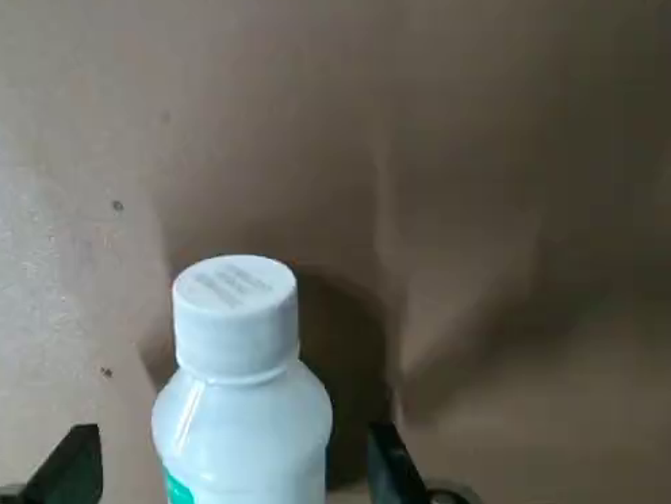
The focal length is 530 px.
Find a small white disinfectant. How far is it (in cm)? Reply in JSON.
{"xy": [240, 385], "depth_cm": 11.5}
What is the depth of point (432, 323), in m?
0.14
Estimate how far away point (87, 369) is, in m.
0.16
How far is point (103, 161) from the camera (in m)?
0.13
